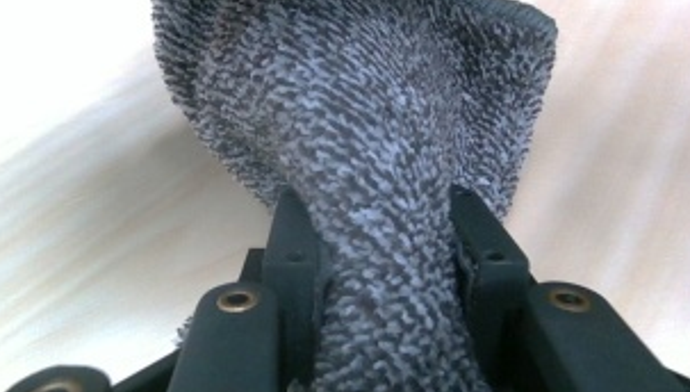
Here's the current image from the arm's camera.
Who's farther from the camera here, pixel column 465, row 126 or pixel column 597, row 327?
Pixel column 465, row 126

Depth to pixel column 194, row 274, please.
14.3 cm

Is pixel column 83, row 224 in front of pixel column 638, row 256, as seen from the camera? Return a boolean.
True

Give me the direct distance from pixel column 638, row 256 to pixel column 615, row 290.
2.0 cm

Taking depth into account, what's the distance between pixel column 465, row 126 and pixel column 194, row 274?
8.7 cm

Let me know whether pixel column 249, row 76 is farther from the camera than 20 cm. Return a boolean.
False

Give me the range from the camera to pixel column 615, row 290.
17.6 cm

